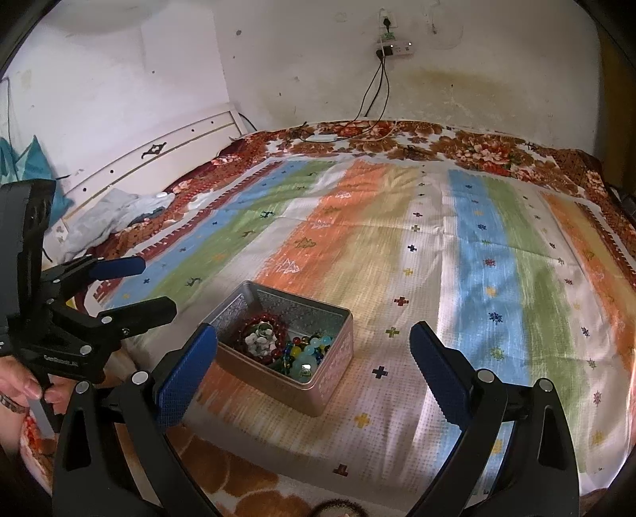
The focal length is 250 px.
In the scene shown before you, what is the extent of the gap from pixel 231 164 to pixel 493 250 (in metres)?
1.01

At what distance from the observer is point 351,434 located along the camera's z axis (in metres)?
0.18

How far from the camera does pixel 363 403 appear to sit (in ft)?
0.67

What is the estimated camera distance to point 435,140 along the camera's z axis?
81.8 centimetres

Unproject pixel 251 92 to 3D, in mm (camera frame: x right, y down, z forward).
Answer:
(-382, -972, 1130)

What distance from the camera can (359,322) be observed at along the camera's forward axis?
29.6 centimetres

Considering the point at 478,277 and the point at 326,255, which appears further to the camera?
the point at 326,255

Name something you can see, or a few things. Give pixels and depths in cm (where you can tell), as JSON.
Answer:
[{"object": "power strip", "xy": [394, 48]}, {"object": "floral bedspread", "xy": [477, 151], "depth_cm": 72.2}]

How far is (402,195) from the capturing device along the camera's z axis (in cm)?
54.9

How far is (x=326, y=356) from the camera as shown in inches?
7.38

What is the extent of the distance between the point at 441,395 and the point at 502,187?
2.430ft

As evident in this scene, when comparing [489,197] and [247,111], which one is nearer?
[489,197]

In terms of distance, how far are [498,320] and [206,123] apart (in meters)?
1.43

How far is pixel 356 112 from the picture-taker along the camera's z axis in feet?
3.34

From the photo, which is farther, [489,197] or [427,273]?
[489,197]

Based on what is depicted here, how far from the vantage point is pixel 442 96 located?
0.79 m

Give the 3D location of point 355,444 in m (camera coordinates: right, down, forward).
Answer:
(0.035, 0.167, 0.173)

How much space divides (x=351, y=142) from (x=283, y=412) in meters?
0.99
